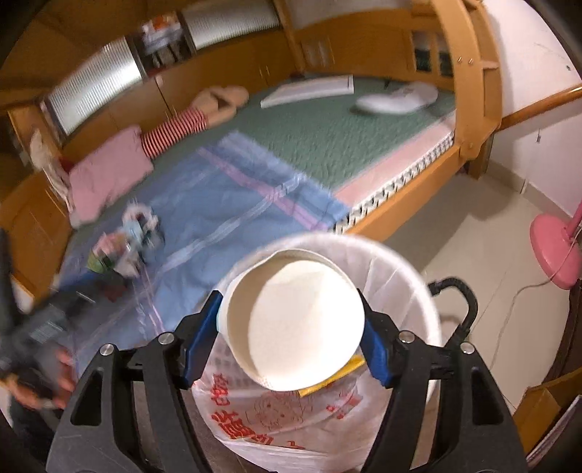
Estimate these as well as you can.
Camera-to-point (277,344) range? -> Somewhere near 8.3 centimeters.
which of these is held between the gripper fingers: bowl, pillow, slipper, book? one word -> Bowl
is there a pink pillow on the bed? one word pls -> Yes
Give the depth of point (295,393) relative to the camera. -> Looks like 29.5 centimeters.
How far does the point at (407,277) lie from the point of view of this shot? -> I'd say 20.2 centimeters.
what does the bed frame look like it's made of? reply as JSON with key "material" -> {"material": "wood"}
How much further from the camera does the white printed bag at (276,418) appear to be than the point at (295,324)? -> It's 14.2 centimeters deeper.
